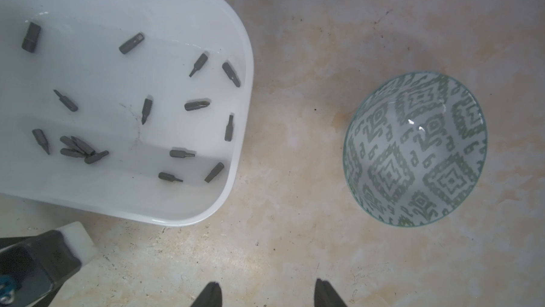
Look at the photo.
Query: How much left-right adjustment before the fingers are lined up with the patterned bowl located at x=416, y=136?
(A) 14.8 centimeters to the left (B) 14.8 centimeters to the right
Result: (B) 14.8 centimeters to the right
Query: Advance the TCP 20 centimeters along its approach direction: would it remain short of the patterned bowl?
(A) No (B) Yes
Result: (A) No
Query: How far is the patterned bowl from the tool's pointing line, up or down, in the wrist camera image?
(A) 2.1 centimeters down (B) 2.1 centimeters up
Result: (B) 2.1 centimeters up
